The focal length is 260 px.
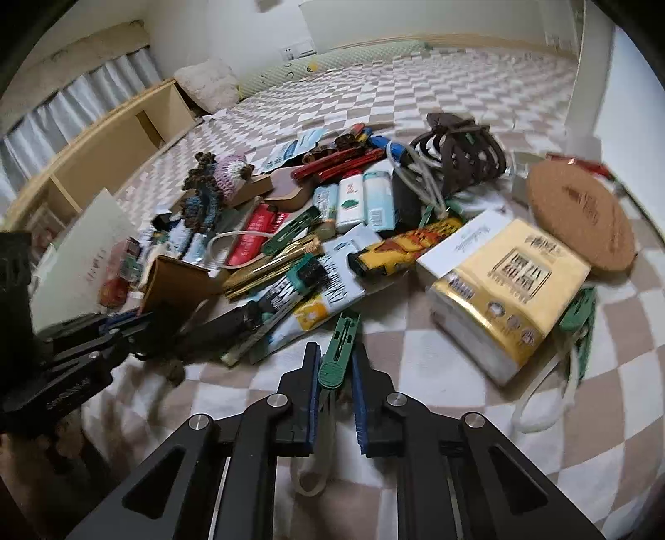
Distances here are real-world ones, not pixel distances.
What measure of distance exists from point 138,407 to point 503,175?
352 millimetres

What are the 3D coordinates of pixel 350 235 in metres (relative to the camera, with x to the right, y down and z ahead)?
(0.011, -0.035, 0.175)

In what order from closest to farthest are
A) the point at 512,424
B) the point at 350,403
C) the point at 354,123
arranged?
the point at 512,424
the point at 350,403
the point at 354,123

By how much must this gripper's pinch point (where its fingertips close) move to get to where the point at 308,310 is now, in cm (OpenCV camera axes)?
(-1.5, -2.3, 0.7)

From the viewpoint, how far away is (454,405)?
9.1 centimetres

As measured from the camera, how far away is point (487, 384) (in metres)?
0.09

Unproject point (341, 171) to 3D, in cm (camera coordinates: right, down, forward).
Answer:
(0.6, -10.8, 22.5)

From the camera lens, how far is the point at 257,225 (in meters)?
0.21

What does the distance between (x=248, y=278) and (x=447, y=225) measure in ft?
0.45

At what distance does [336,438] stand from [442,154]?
17.2 centimetres

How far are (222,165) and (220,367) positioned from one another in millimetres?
169

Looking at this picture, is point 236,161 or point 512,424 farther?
point 236,161

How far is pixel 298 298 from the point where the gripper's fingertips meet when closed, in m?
0.04

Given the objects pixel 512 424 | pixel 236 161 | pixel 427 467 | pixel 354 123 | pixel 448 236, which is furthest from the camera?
pixel 354 123

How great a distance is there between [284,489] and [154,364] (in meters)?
0.14

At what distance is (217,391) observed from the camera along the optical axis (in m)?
0.13

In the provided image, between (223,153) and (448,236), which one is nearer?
(448,236)

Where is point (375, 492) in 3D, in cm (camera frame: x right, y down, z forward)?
(1.6, 8.4, 7.8)

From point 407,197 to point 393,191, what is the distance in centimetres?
1.9

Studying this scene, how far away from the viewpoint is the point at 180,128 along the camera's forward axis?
90.0 cm

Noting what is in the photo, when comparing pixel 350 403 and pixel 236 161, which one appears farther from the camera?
pixel 236 161

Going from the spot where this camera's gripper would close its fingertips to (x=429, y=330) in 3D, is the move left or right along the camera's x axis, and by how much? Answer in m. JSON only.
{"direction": "right", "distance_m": 0.044}

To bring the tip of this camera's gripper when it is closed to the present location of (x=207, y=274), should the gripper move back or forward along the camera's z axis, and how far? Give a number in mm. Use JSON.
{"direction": "forward", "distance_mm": 36}

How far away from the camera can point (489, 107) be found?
0.27 metres

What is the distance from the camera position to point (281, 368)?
0.13 meters

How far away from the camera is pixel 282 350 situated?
5.39 inches

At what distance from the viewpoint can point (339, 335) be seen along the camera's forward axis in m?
0.12
